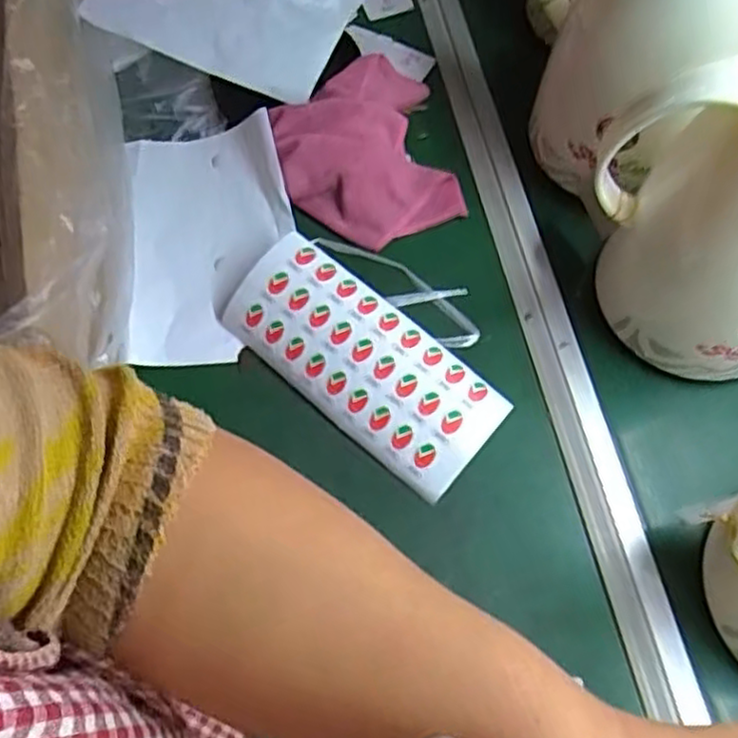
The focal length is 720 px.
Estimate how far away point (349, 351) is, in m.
0.554
